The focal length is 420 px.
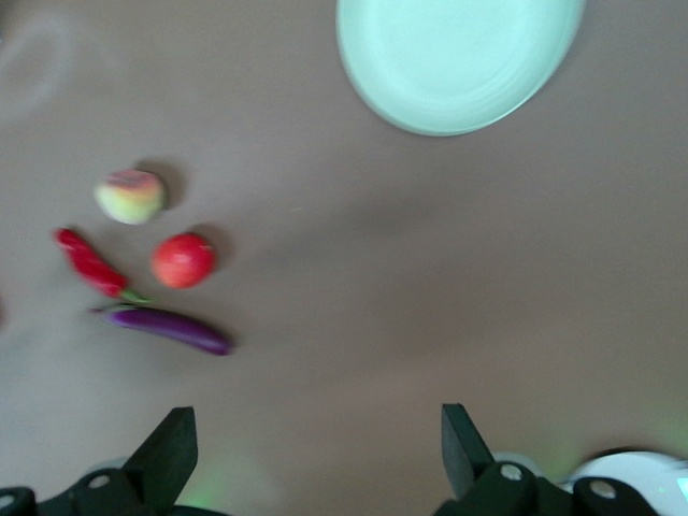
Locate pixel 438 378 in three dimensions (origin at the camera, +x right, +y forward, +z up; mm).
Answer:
(135, 612, -176)

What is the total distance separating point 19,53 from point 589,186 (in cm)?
73.0

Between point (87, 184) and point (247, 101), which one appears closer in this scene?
point (247, 101)

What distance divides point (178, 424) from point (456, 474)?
8.9 cm

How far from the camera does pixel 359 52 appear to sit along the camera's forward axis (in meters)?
0.442

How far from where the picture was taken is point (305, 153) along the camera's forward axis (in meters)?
0.516

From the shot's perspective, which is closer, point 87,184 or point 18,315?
point 87,184

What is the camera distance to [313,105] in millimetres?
490

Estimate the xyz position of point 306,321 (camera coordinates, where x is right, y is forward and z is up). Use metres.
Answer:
(-0.060, 0.625, -0.093)

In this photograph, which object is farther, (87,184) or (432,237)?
(87,184)

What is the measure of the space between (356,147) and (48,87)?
1.408 feet

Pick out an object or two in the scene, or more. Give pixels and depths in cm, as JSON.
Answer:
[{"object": "apple", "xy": [184, 261], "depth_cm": 55.8}, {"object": "green plate", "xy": [457, 59], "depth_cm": 43.1}]

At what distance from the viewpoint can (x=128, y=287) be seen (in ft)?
2.213

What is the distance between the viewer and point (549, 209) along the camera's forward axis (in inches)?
18.76

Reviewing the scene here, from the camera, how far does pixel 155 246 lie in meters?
0.630

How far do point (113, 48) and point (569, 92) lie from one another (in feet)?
1.761

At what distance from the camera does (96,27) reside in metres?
0.509

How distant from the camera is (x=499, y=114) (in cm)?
43.0
